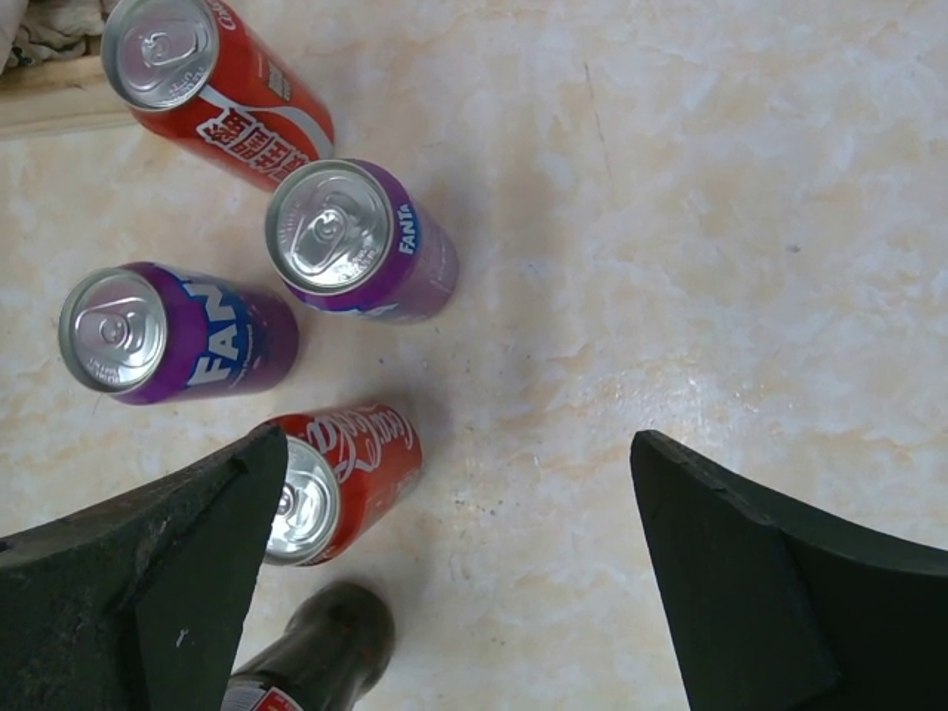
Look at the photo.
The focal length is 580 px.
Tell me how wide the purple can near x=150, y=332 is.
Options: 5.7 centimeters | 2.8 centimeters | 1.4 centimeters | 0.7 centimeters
5.7 centimeters
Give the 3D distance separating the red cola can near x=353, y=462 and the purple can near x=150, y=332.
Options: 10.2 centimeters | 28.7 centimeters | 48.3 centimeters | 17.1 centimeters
10.2 centimeters
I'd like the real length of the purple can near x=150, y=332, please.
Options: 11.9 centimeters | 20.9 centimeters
11.9 centimeters
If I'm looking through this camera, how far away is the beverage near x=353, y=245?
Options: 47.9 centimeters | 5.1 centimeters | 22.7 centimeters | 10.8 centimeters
22.7 centimeters
